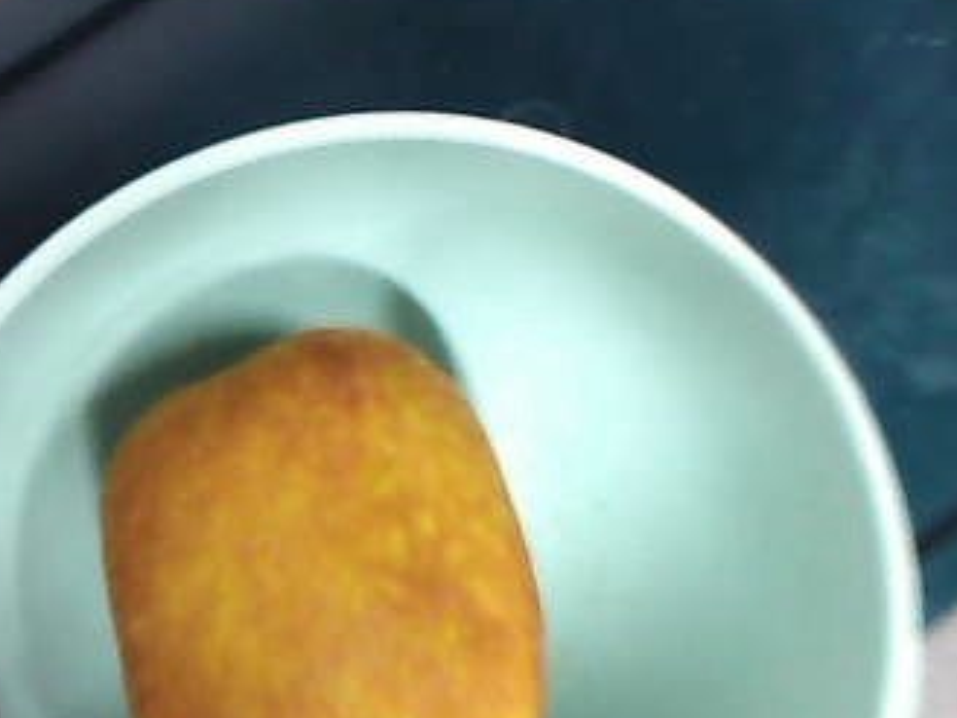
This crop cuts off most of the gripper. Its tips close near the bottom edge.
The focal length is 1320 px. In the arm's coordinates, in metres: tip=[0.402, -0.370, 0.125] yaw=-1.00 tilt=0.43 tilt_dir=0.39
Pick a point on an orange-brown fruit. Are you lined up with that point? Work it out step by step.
Orange-brown fruit: at (325, 596)
Going straight down, the gripper lands at: (470, 634)
Offset right in the image ≈ -0.018 m
Offset up in the image ≈ 0.006 m
Image right, in the arm's axes = (cos(yaw), sin(yaw)) = (cos(-1.00), sin(-1.00)) = (0.540, -0.841)
Image up, in the arm's axes = (-sin(yaw), cos(yaw)) = (0.841, 0.540)
Move = offset right × image right + offset up × image up = -0.018 × (0.540, -0.841) + 0.006 × (0.841, 0.540) = (-0.005, 0.018) m
Target = tip + move = (0.402, -0.370) + (-0.005, 0.018) = (0.397, -0.352) m
Length of the move = √((-0.005)² + 0.018²) = 0.019 m
Lined up (within 0.02 m)? 0.019 < 0.02, so yes
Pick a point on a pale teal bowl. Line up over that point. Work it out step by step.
Pale teal bowl: at (701, 348)
Going straight down, the gripper lands at: (470, 634)
Offset right in the image ≈ 0.032 m
Offset up in the image ≈ 0.037 m
Image right, in the arm's axes = (cos(yaw), sin(yaw)) = (cos(-1.00), sin(-1.00)) = (0.540, -0.841)
Image up, in the arm's axes = (-sin(yaw), cos(yaw)) = (0.841, 0.540)
Move = offset right × image right + offset up × image up = 0.032 × (0.540, -0.841) + 0.037 × (0.841, 0.540) = (0.048, -0.007) m
Target = tip + move = (0.402, -0.370) + (0.048, -0.007) = (0.450, -0.377) m
Length of the move = √(0.048² + (-0.007)²) = 0.049 m
Lined up before the move (within 0.02 m)? 0.049 ≥ 0.02, so no
